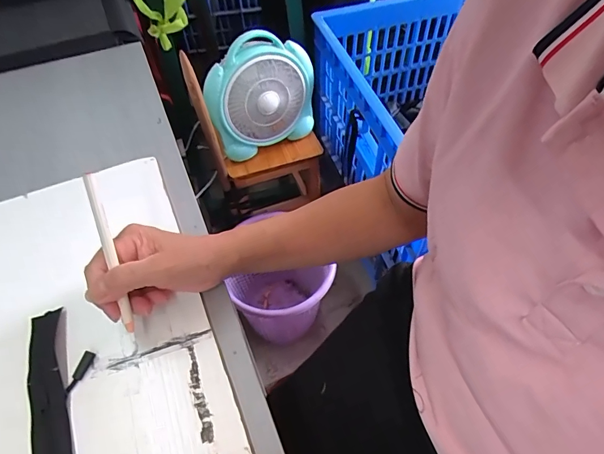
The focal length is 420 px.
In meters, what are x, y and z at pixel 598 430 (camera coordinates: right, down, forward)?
(0.159, 0.109, 0.223)

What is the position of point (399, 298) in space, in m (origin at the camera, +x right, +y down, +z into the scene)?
(0.116, 0.085, 0.497)

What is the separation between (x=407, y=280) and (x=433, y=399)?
152 millimetres

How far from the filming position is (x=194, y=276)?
0.36 meters

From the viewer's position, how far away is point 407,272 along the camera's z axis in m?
0.51

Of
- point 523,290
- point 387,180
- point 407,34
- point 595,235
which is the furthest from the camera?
point 407,34

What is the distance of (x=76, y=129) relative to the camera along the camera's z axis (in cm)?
77.6

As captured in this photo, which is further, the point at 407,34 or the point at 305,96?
the point at 407,34

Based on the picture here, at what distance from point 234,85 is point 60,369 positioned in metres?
0.61

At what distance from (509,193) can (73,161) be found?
83.8cm

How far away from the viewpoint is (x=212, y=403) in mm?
344

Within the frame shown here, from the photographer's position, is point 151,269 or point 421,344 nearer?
point 151,269

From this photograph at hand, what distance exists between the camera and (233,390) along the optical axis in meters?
0.35

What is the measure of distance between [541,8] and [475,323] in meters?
0.20

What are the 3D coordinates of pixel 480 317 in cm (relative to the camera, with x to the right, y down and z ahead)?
(12.3, 6.2, 28.7)

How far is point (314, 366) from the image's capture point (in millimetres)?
514

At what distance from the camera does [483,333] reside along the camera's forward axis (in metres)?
0.29

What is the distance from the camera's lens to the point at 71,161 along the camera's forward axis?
838 mm

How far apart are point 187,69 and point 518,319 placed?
62.1cm

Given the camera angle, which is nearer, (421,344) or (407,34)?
(421,344)

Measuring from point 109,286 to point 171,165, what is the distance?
67.8 centimetres

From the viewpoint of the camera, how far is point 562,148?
0.19m

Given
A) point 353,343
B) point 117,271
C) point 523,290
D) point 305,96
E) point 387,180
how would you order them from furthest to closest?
point 305,96
point 353,343
point 387,180
point 117,271
point 523,290
